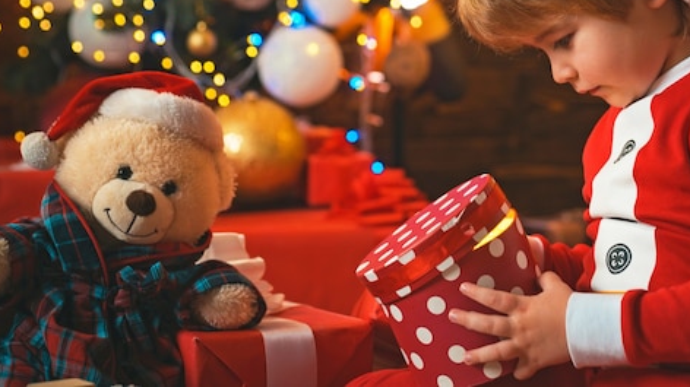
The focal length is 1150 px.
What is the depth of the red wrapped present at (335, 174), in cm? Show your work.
Edge pixels: (339, 129), (339, 210)
Actual span ≈ 18.0 cm
Apparent span = 210 − 129 = 81 px
Depth = focal length × actual span ÷ apparent span = 1150 × 18.0 ÷ 81 = 255.6 cm
